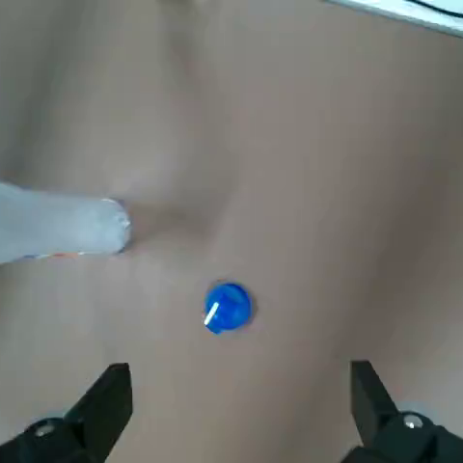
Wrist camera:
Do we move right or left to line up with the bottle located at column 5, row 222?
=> I'd say left.
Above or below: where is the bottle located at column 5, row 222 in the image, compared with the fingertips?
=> In the image, the bottle located at column 5, row 222 is above the fingertips.
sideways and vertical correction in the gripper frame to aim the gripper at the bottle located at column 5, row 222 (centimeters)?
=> Move the gripper 25.0 centimeters to the left and 4.0 centimeters up.
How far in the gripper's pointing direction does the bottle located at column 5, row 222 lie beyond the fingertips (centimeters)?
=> About 21.7 centimeters along the axis.
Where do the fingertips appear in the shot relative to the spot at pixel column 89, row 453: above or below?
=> In the shot, the fingertips are above the spot at pixel column 89, row 453.
